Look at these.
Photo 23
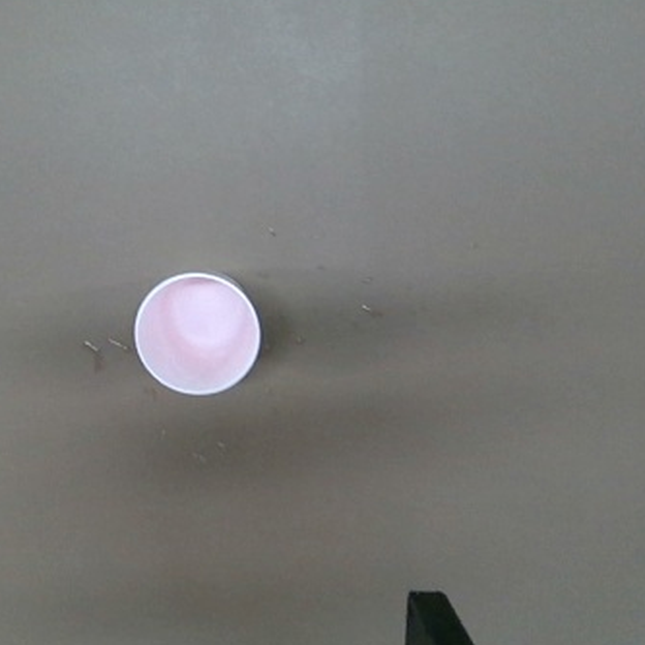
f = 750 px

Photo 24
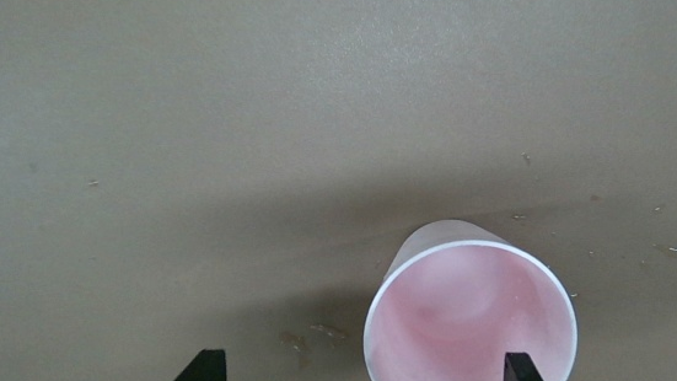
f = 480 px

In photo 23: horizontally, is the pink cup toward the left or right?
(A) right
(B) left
B
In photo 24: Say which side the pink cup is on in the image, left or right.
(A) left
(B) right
B
